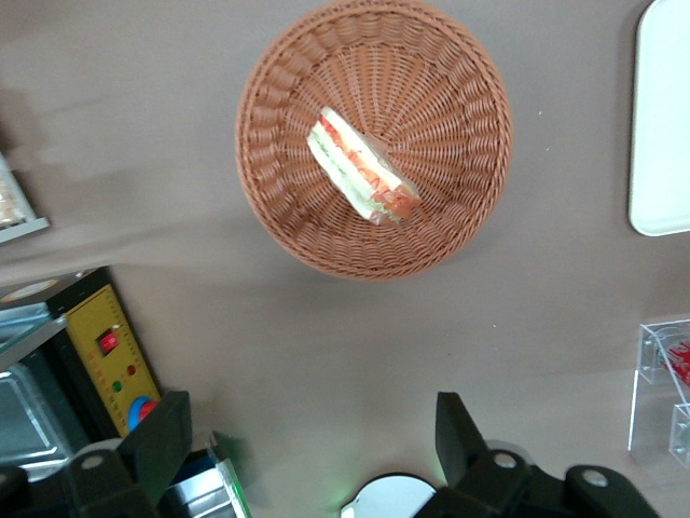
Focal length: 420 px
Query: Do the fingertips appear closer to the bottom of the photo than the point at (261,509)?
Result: No.
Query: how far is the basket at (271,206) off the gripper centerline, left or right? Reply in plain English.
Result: Should be 7.4 centimeters to the left.
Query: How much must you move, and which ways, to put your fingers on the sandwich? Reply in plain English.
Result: Looks like 2.7 centimeters to the right, 9.8 centimeters up and 25.5 centimeters forward.
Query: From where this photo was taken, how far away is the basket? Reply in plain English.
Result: About 48.0 centimeters.
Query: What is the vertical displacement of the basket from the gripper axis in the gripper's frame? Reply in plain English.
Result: Move 6.5 centimeters up.
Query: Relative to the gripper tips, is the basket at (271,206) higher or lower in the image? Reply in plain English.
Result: In the image, the basket at (271,206) appears higher than the gripper tips.
